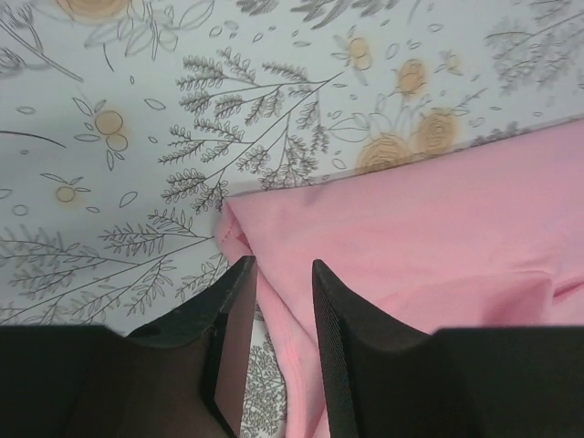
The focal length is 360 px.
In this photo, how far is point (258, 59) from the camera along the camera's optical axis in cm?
18.7

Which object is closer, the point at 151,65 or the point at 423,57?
the point at 151,65

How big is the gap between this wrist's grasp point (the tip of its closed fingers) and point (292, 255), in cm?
5.9

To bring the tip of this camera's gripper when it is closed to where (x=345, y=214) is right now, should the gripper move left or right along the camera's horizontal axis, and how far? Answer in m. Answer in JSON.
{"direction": "right", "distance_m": 0.037}

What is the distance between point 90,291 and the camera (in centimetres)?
19.6

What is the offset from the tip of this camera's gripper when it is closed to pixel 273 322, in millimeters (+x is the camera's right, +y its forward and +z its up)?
(-6, 81, -46)

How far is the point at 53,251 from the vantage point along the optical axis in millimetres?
185

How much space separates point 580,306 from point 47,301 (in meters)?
0.395

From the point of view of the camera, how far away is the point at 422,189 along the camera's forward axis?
228 millimetres

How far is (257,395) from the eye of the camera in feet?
0.806

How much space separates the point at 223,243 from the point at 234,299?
0.115m

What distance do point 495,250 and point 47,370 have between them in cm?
28.3

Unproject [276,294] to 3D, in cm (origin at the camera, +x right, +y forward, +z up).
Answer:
(-0.5, 22.4, -4.5)

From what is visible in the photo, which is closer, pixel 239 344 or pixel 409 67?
pixel 239 344

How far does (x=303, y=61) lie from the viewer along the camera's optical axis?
193mm

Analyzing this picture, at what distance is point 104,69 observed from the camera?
0.169 meters

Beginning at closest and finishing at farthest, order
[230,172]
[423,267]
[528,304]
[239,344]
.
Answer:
[239,344], [230,172], [423,267], [528,304]

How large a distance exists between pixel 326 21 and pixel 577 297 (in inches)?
11.66

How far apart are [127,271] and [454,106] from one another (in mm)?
222

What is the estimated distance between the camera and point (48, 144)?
0.563 feet

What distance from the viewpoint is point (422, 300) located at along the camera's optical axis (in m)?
0.251

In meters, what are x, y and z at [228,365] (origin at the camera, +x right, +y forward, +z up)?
(-0.013, 0.080, -0.032)

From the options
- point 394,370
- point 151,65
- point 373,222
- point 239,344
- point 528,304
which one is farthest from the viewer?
point 528,304

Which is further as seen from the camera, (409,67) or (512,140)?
(512,140)

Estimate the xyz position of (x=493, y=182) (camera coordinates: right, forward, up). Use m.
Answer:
(0.143, 0.244, 0.027)

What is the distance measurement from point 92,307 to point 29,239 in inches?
1.90

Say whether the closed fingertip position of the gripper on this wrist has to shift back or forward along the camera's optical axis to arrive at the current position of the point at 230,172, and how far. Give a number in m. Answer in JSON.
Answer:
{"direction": "forward", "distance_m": 0.049}
